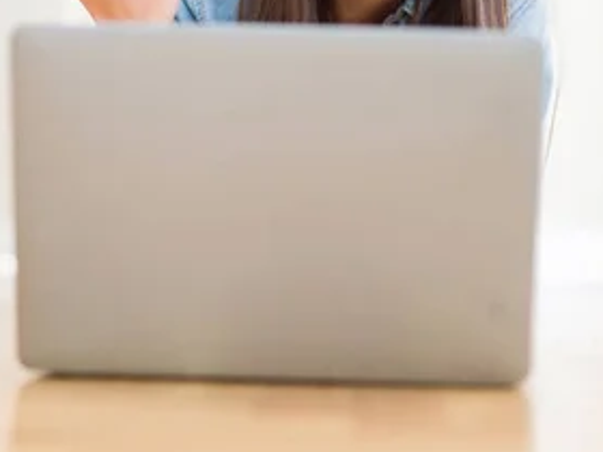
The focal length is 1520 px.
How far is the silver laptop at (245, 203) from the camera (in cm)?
89.7
